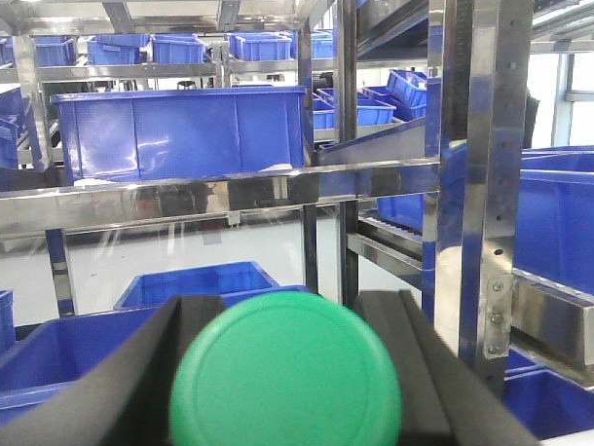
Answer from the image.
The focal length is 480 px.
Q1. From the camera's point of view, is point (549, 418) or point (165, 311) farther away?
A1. The more distant is point (549, 418).

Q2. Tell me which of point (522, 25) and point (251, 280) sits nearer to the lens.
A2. The closer one is point (522, 25).

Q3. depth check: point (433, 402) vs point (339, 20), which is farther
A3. Point (339, 20) is more distant.

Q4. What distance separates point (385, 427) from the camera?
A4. Roughly 0.073 m from the viewpoint.

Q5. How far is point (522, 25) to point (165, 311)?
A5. roughly 0.615 m

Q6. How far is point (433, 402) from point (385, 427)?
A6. Somewhere around 0.012 m.

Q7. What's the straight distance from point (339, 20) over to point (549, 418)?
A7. Looks like 1.087 m.

